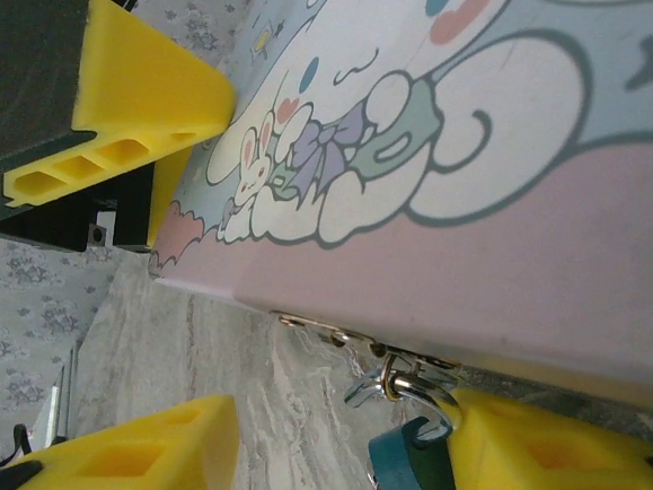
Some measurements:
Question: Please give distance of the point at x=318, y=449 from the point at x=153, y=33. (Unit: centimeters)
Answer: about 13.8 cm

Question: When you look at this photo, can you tell me which of the two, the point at x=35, y=303 or the thin shackle at pixel x=426, y=396, is positioned farther away from the camera that took it?
Answer: the point at x=35, y=303

Question: How far off is the tin at pixel x=505, y=122 from whoever took this picture? (Unit: centimeters)
Answer: about 3.8 cm

